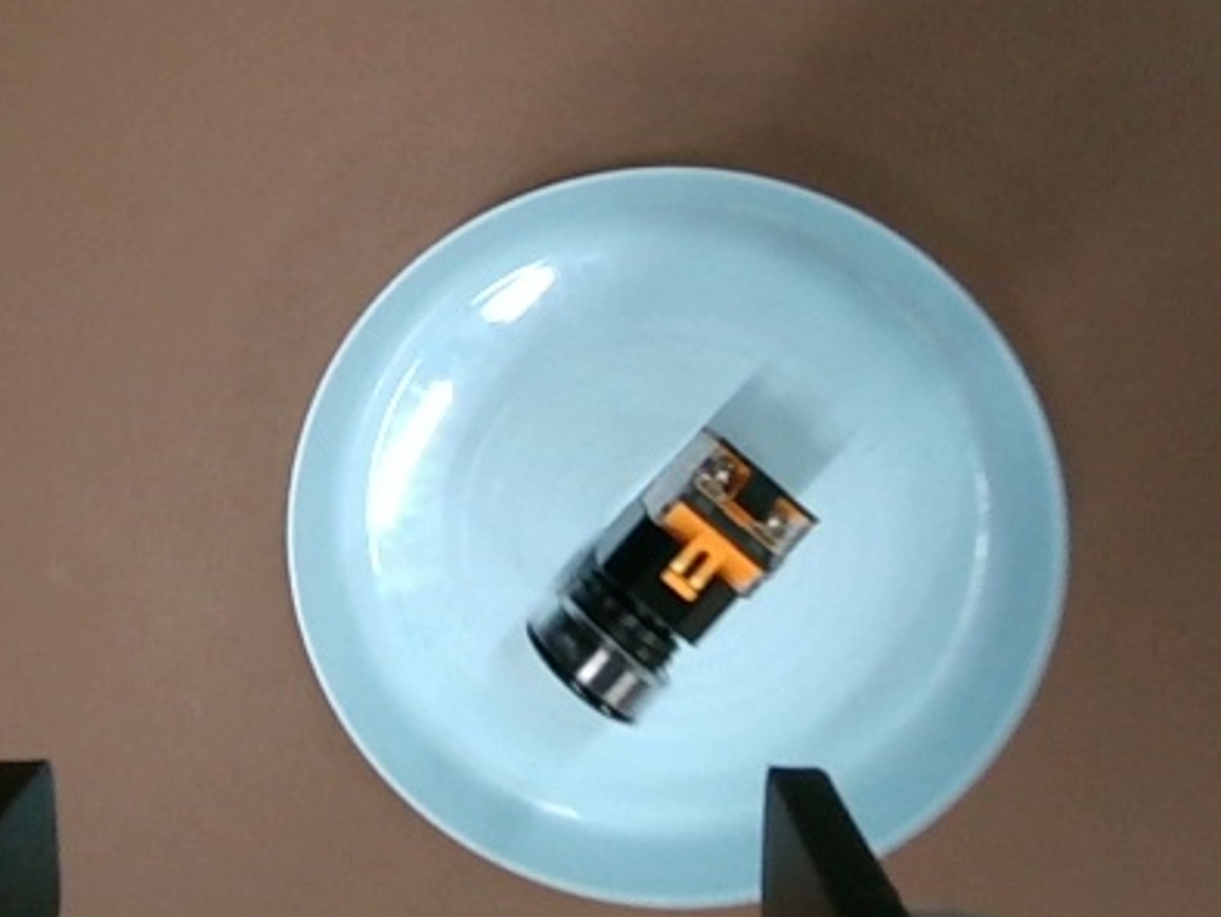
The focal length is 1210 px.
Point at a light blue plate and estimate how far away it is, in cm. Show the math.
Position in the image: (556, 348)
Opposite edges: (318, 669), (1034, 398)
Size in the image = √((1034 - 318)² + (669 - 398)²) = 766 px
Real size ≈ 18.5 cm
Depth = focal length × real size / size in the image = 1210 × 18.5 / 766 = 29.2 cm
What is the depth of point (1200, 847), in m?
0.305
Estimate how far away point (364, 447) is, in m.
0.303
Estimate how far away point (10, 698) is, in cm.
33.9
